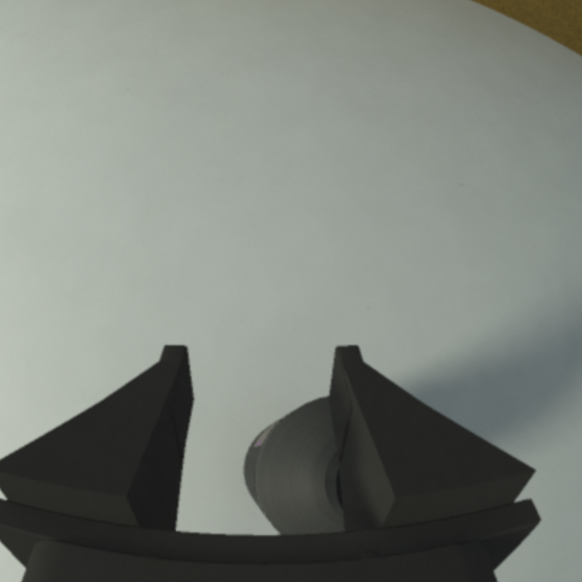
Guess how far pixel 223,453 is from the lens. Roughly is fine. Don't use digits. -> twenty-four centimetres
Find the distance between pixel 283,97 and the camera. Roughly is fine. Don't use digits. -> thirty-six centimetres
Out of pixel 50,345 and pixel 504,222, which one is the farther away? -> pixel 504,222
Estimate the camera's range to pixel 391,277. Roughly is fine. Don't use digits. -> thirty centimetres
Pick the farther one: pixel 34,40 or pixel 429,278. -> pixel 34,40
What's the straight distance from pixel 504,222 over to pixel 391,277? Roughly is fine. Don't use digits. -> fourteen centimetres
